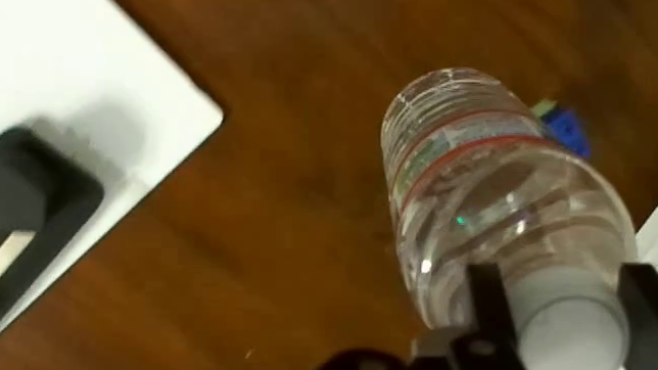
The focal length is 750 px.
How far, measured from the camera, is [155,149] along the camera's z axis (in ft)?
1.45

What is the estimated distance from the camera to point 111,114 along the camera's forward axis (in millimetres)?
434

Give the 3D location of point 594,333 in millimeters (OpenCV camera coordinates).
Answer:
(57, 32, 153)

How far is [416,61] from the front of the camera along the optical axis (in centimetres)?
45.5

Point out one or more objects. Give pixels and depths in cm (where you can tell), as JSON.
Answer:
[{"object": "water bottle", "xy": [501, 203]}, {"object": "pale cap", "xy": [575, 344], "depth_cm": 15.4}]

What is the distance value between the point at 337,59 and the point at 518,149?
0.26 meters

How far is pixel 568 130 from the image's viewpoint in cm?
44.6

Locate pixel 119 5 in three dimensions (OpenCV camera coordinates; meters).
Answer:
(-0.110, -0.095, 0.423)

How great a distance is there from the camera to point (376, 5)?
44.3cm

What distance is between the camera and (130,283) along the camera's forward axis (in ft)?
1.52

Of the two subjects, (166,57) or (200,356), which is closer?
(166,57)

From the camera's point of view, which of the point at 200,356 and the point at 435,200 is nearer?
the point at 435,200

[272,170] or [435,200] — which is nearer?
[435,200]

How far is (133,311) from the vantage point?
1.539 ft

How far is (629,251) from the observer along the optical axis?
0.587 feet

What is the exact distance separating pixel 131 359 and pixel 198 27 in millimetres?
206

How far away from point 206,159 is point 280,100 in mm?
55
